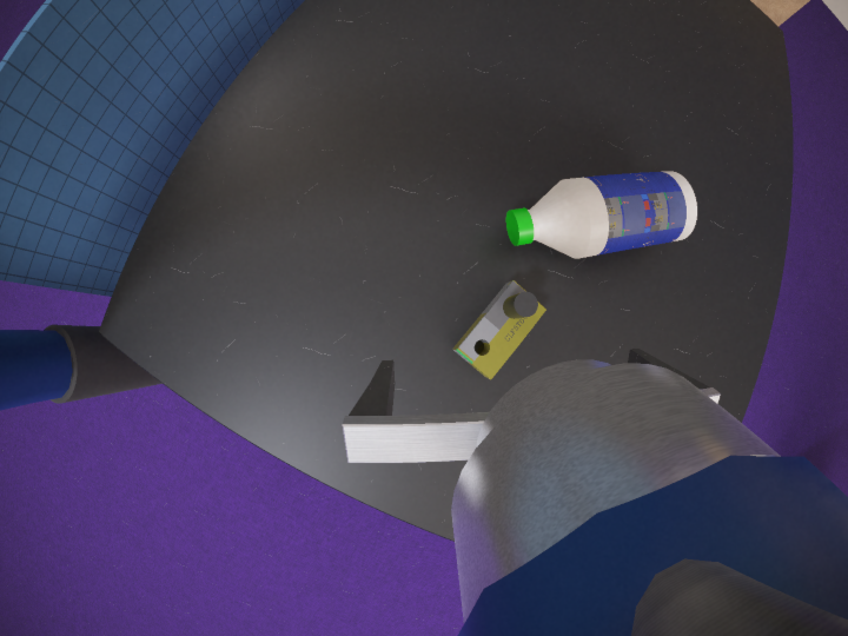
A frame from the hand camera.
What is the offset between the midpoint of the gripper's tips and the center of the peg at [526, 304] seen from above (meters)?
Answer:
0.055 m
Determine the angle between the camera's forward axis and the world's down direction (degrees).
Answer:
4 deg
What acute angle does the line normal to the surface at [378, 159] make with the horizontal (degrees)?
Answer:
90 deg
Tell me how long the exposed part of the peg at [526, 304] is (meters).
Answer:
0.033 m
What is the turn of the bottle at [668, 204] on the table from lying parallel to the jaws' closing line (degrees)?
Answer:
10 deg
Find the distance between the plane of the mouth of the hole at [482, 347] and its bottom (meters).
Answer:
0.023 m
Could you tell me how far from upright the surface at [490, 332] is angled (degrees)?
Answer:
89 deg
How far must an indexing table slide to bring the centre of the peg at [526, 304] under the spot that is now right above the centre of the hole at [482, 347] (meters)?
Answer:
0.043 m
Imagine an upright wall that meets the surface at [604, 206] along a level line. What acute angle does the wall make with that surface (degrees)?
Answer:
87 deg
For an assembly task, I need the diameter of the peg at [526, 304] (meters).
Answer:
0.019 m
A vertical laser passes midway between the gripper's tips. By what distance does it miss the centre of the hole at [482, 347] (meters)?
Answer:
0.015 m
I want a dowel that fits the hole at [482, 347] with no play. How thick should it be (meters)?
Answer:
0.013 m
